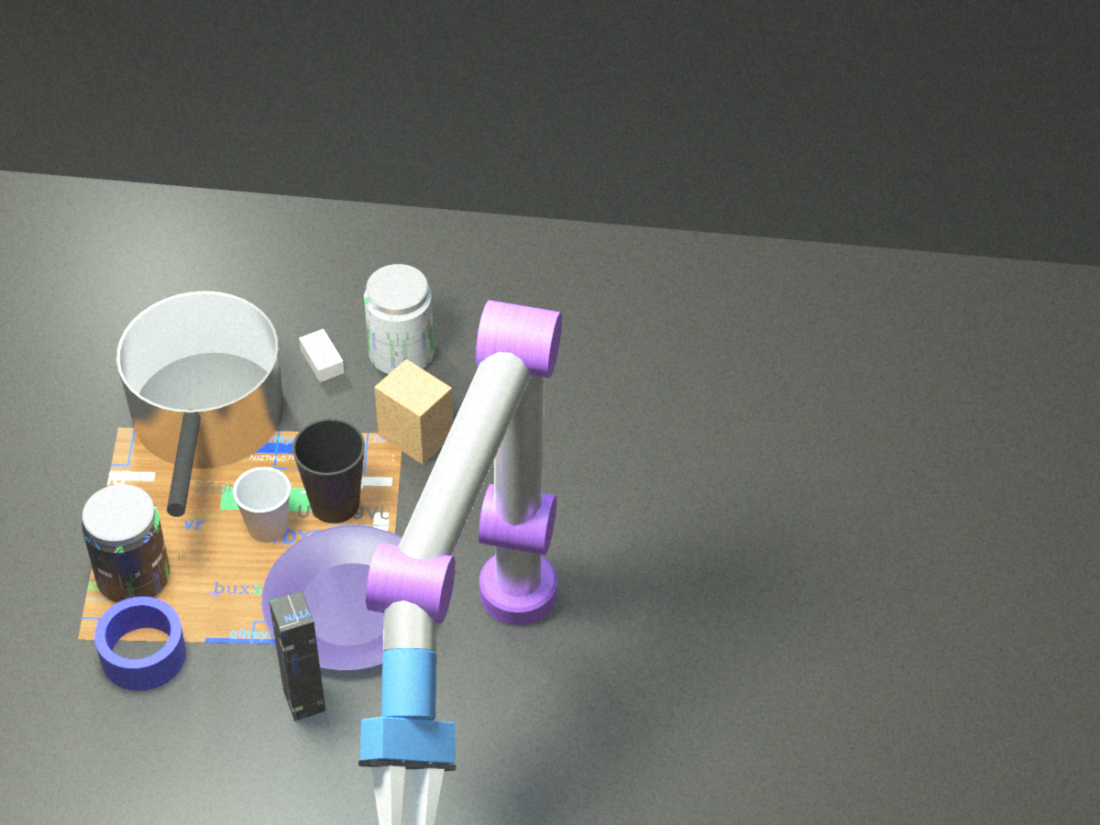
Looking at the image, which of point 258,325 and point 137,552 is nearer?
point 137,552

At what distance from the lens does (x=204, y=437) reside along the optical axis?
8.842 feet

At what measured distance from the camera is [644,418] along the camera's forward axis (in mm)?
2803

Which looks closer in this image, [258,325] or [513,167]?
[258,325]

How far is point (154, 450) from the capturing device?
2.747 meters

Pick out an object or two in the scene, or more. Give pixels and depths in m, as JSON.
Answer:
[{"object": "box", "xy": [298, 655], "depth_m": 2.413}]

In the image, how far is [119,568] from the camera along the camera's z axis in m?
2.548

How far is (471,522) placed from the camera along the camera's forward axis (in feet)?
8.839

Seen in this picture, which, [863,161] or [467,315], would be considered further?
[863,161]

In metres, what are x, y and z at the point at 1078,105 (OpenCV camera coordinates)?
(1.043, -0.605, 4.300)

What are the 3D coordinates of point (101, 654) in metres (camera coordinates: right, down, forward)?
(-0.516, 0.279, 2.507)

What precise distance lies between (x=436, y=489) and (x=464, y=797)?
1.363 feet

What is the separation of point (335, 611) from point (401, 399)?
280 millimetres

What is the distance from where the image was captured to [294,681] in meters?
2.448

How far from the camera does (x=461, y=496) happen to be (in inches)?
87.81

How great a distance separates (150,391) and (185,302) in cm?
13.0

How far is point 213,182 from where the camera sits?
13.587 feet

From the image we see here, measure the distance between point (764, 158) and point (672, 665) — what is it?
1.835 metres
